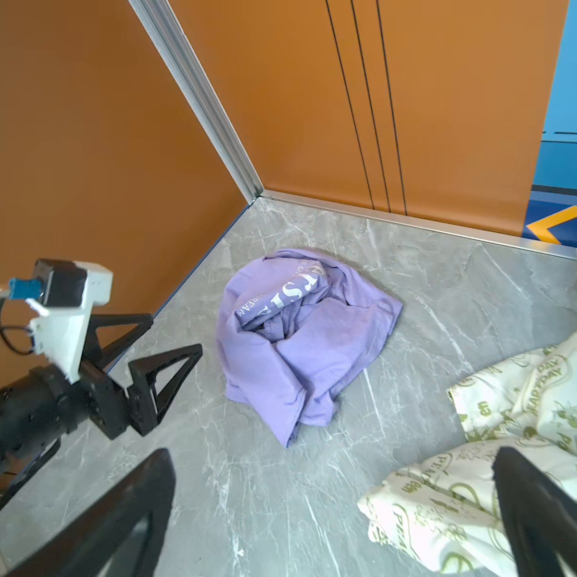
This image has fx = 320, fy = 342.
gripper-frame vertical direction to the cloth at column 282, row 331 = down
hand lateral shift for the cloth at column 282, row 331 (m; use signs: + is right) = -0.072
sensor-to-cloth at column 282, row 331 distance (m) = 0.478
